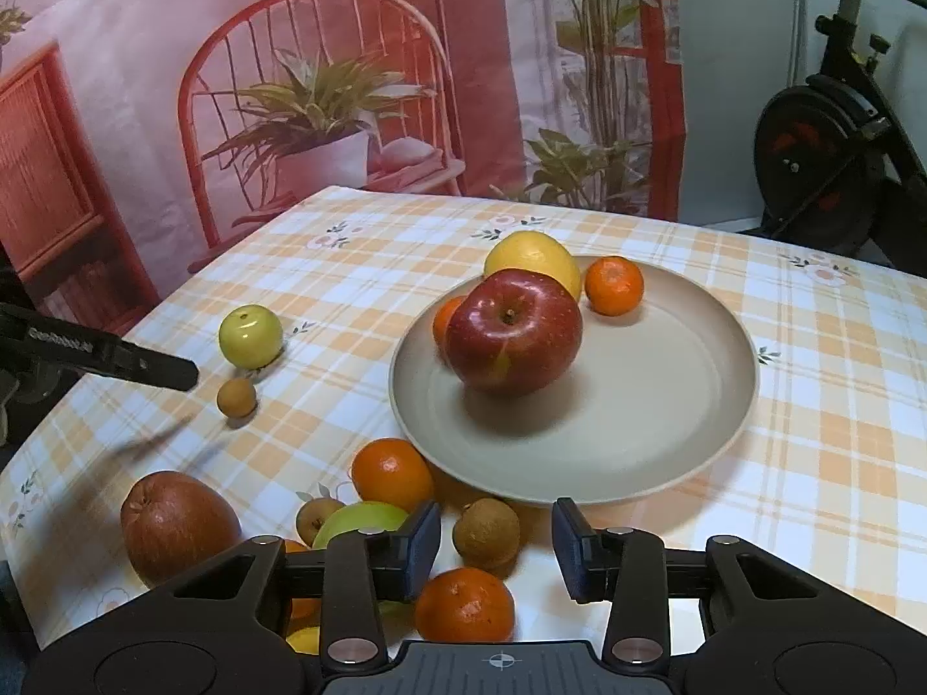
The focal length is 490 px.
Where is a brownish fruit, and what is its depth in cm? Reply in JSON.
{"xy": [174, 520], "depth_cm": 16.9}
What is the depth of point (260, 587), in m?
0.069
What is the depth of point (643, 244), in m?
0.380
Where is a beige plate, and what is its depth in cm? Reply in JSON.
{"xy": [656, 391], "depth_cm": 25.0}
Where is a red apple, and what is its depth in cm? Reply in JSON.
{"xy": [516, 333], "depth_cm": 21.8}
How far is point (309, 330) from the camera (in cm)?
35.1
